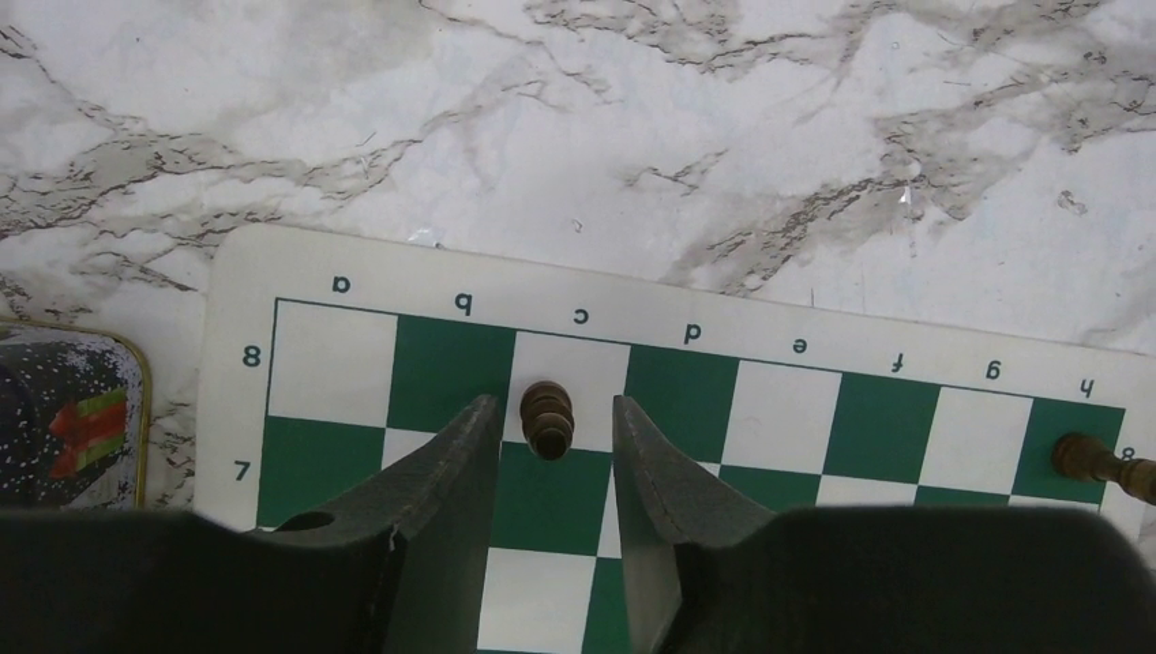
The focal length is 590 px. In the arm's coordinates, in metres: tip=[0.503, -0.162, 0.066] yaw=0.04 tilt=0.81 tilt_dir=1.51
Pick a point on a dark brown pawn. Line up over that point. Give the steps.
Dark brown pawn: pixel (1085, 462)
Going straight down, the gripper lands at: (549, 392)
Gap right in the image ≈ 0.188 m
Gap up in the image ≈ -0.030 m
Image right, in the arm's axes = (cos(yaw), sin(yaw)) = (cos(0.04), sin(0.04)) = (0.999, 0.040)
Image up, in the arm's axes = (-sin(yaw), cos(yaw)) = (-0.040, 0.999)
Move = gap right × image right + gap up × image up = 0.188 × (0.999, 0.040) + (-0.030) × (-0.040, 0.999) = (0.189, -0.022) m
Goal = tip + move = (0.503, -0.162) + (0.189, -0.022) = (0.692, -0.184) m
Length of the move = √(0.189² + (-0.022)²) = 0.190 m
Already lined up (within 0.02 m)? 0.190 ≥ 0.02, so no
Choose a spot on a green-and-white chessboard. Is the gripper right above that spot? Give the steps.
Green-and-white chessboard: pixel (367, 330)
Going straight down, the gripper lands at: (549, 392)
Gap right in the image ≈ -0.055 m
Gap up in the image ≈ 0.017 m
Image right, in the arm's axes = (cos(yaw), sin(yaw)) = (cos(0.04), sin(0.04)) = (0.999, 0.040)
Image up, in the arm's axes = (-sin(yaw), cos(yaw)) = (-0.040, 0.999)
Move = gap right × image right + gap up × image up = -0.055 × (0.999, 0.040) + 0.017 × (-0.040, 0.999) = (-0.056, 0.015) m
Goal = tip + move = (0.503, -0.162) + (-0.056, 0.015) = (0.447, -0.147) m
Length of the move = √((-0.056)² + 0.015²) = 0.058 m
Lined up (within 0.02 m)? 0.058 ≥ 0.02, so no
